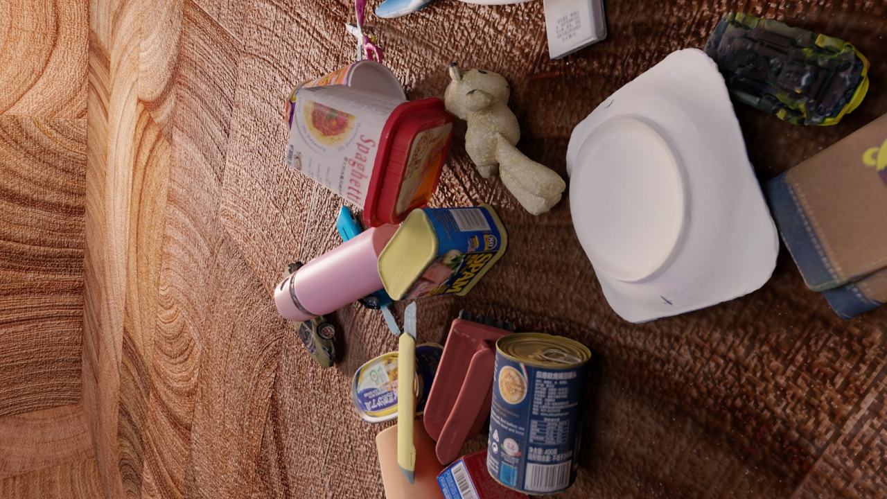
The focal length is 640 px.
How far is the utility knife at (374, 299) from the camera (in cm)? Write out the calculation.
Edges: (341, 207), (393, 334)
Actual size across the line of sight ≈ 16.6 cm
Size in the image = sqrt((393 - 341)^2 + (334 - 207)^2) = 137 px
Distance from the camera = focal length * actual size / size in the image = 640 * 16.6 / 137 = 77.5 cm
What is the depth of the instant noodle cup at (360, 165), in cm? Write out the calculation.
Edges: (285, 155), (445, 155)
Actual size across the line of sight ≈ 15.0 cm
Size in the image = 445 - 285 = 160 px
Distance from the camera = focal length * actual size / size in the image = 640 * 15.0 / 160 = 60.0 cm
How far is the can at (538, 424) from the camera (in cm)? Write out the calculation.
Edges: (545, 333), (524, 493)
Actual size across the line of sight ≈ 13.1 cm
Size in the image = sqrt((545 - 524)^2 + (493 - 333)^2) = 161 px
Distance from the camera = focal length * actual size / size in the image = 640 * 13.1 / 161 = 52.1 cm
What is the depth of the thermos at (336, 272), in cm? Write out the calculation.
Edges: (273, 296), (398, 228)
Actual size across the line of sight ≈ 16.6 cm
Size in the image = sqrt((398 - 273)^2 + (296 - 228)^2) = 142 px
Distance from the camera = focal length * actual size / size in the image = 640 * 16.6 / 142 = 74.8 cm
